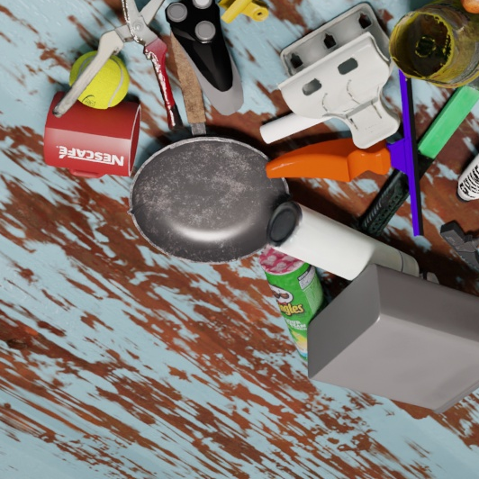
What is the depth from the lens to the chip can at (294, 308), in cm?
119.6
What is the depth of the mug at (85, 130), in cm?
99.0
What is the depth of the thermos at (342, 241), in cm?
110.2
